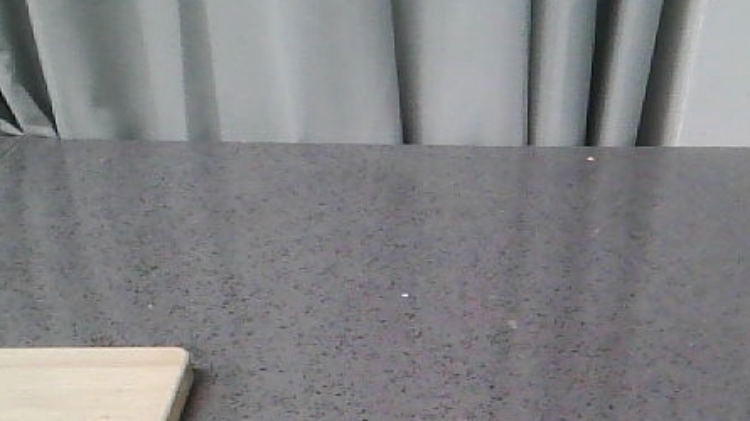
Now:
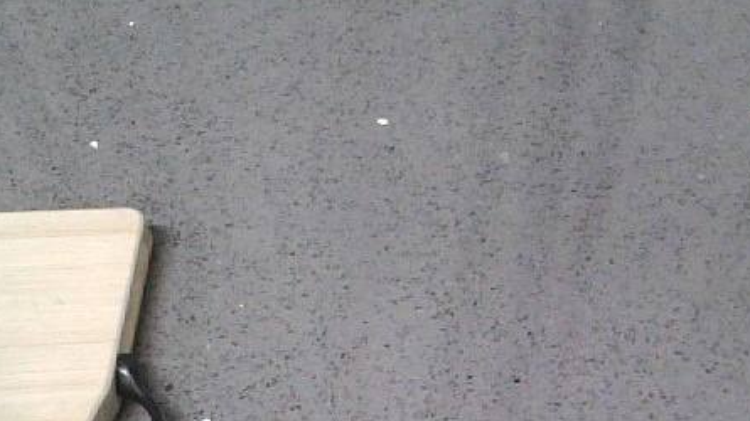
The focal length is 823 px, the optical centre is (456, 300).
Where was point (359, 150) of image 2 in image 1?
[383, 316]
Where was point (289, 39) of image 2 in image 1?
[327, 235]
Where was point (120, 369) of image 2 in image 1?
out of view
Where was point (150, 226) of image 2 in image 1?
[193, 367]
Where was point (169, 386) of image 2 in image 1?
out of view
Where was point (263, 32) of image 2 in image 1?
[306, 230]
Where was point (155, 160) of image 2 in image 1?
[203, 319]
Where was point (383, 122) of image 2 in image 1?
[405, 295]
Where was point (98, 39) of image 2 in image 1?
[164, 231]
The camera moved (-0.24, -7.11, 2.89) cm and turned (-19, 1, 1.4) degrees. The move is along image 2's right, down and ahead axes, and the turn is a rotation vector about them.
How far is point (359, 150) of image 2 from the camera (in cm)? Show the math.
In image 1: (383, 316)
Lens distortion: small
Corrected for the turn = (383, 316) rotated by (19, -1, -1.4) degrees = (361, 36)
Shift in y = 36 − 150 = -114 px
Pixels from centre = 36 − 300 = -264 px
Depth = (focal length × move down − pixels from centre × move ahead) ÷ shift = (823 × (-7.11) − (-264) × 2.89) ÷ (-114) = (-5851.53 − (-762.96)) ÷ (-114) = -5088.57 ÷ (-114) = 44.6 cm
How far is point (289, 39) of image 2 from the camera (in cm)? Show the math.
In image 1: (327, 235)
Lens distortion: small
Corrected for the turn = (327, 235) rotated by (19, -1, -1.4) degrees = (295, -55)
Shift in y = -55 − 39 = -94 px
Pixels from centre = -55 − 300 = -355 px
Depth = (focal length × move down − pixels from centre × move ahead) ÷ shift = (823 × (-7.11) − (-355) × 2.89) ÷ (-94) = (-5851.53 − (-1025.95)) ÷ (-94) = -4825.58 ÷ (-94) = 51.3 cm
